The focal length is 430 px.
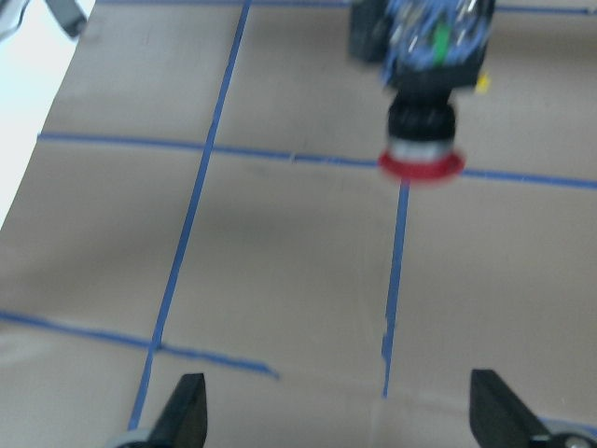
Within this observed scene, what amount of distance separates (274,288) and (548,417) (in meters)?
0.294

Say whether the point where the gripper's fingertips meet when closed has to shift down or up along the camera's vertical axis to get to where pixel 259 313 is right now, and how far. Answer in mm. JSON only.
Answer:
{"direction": "down", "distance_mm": 33}

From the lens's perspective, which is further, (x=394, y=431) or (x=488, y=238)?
(x=488, y=238)

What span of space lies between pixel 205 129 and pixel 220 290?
18.1 centimetres

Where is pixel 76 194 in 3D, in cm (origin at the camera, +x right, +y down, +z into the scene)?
(-24.8, -3.1, 47.1)

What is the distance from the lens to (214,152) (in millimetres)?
479

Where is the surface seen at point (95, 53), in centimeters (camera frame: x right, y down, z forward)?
(-24.6, -20.2, 51.2)

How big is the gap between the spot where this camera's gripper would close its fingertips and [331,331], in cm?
28.1

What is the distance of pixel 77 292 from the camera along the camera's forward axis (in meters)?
0.449

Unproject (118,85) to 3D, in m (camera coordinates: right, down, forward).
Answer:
(-0.214, -0.160, 0.500)

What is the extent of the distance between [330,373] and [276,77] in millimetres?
328

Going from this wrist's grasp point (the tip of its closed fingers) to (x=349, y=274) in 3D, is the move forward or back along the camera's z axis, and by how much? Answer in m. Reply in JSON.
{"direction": "forward", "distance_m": 0.287}

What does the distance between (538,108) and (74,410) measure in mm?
583

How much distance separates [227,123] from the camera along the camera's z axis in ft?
1.587

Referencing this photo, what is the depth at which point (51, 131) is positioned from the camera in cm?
49.2

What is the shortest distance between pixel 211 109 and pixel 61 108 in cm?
17.6

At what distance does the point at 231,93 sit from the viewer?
1.612 ft

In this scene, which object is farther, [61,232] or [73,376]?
[61,232]

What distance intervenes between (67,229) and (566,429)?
21.46 inches

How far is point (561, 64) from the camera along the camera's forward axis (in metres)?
0.489

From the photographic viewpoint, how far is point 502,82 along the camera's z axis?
1.595ft

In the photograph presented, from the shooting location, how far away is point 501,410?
12.2 cm

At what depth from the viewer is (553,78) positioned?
0.486 meters

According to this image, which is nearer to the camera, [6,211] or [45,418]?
[45,418]

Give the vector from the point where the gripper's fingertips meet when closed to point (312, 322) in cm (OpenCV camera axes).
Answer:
(-0.1, 4.2, 27.8)
